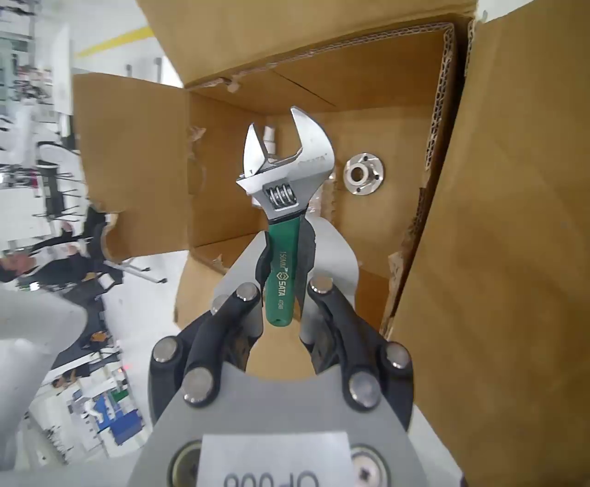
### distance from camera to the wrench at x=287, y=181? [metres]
The wrench at x=287, y=181 sits about 0.111 m away.

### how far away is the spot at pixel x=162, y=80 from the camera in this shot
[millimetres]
Its depth is about 1717 mm.

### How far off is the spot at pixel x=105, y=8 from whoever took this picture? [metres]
It's roughly 2.279 m from the lens.

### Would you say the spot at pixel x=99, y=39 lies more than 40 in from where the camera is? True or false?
True

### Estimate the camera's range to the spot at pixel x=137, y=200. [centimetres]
Roughly 28.8 cm from the viewpoint.

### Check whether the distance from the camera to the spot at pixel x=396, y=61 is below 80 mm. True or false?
False

